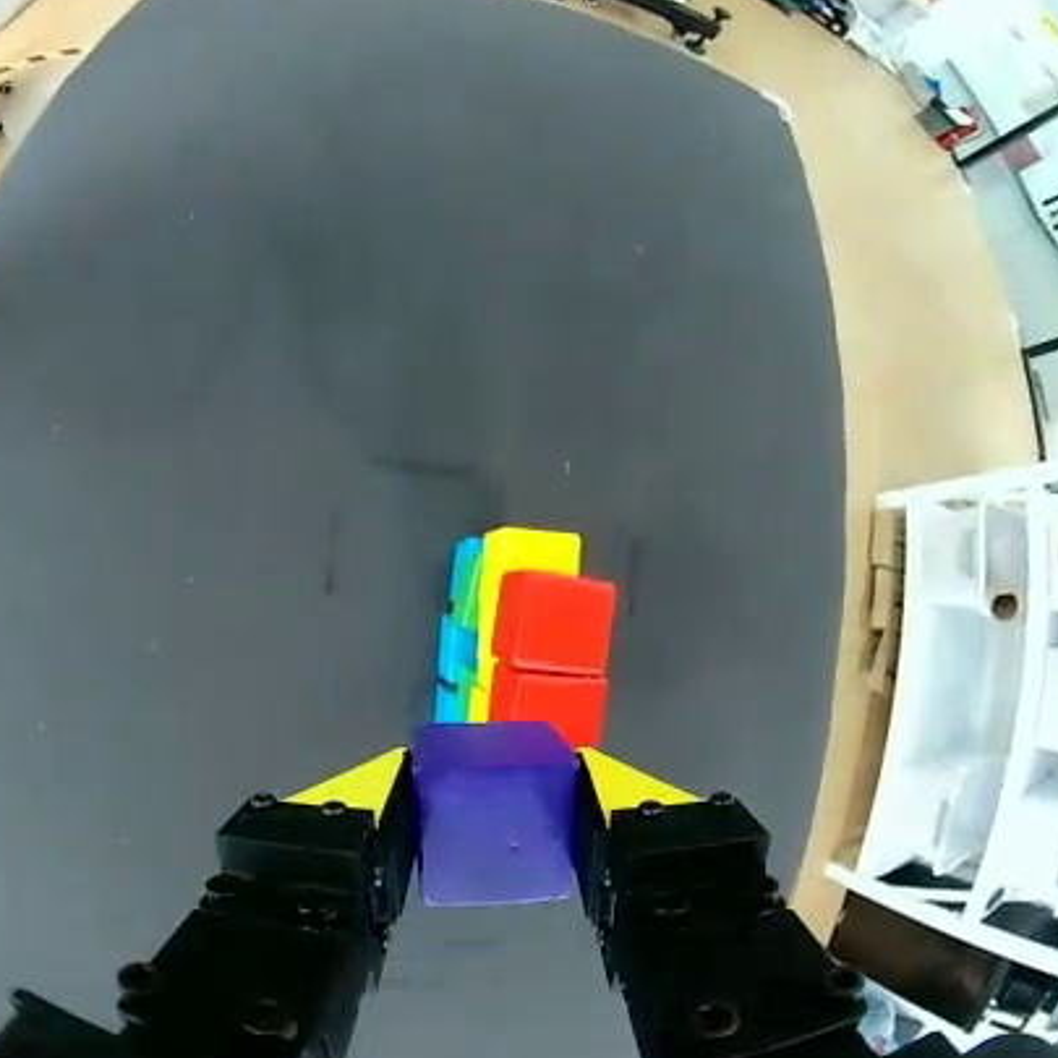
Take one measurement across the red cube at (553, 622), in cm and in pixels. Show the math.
Actual span ≈ 3.0 cm
Endpoints: (546, 670), (561, 575)
Span in the image = sqrt((561 - 546)^2 + (670 - 575)^2) = 96 px
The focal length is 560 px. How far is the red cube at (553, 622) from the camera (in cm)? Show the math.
Depth = focal length * actual span / span in the image = 560 * 3.0 / 96 = 17.5 cm
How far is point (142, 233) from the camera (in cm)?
23.3
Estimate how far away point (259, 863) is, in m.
0.069
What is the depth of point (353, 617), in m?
0.264
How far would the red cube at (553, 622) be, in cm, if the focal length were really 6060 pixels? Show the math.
Depth = focal length * actual span / span in the image = 6060 * 3.0 / 96 = 189.4 cm
